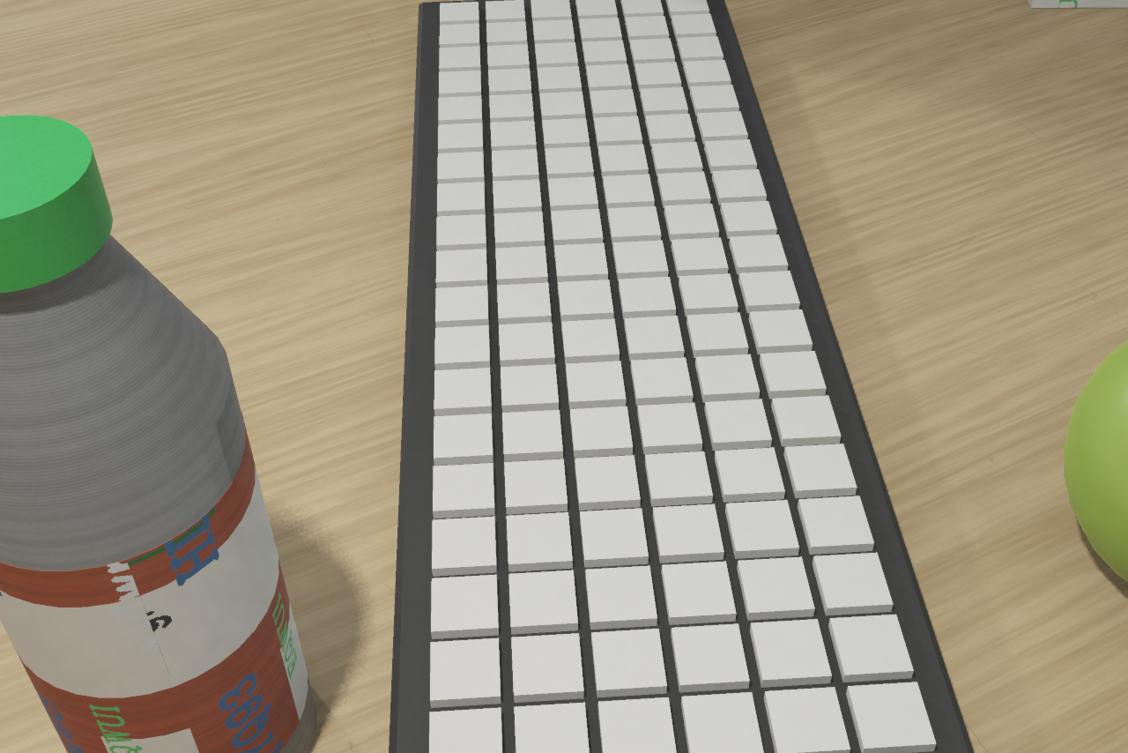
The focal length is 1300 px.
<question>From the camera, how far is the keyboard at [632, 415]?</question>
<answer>Looks like 36.5 centimetres.</answer>
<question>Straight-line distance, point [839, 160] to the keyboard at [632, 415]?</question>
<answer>Close to 17.1 centimetres.</answer>
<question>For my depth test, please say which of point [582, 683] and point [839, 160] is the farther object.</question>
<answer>Point [839, 160] is more distant.</answer>
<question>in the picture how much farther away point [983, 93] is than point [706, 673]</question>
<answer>by 21.9 centimetres</answer>
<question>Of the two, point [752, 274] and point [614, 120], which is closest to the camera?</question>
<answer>I'd say point [752, 274].</answer>
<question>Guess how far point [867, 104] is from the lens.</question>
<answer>Somewhere near 51.2 centimetres.</answer>
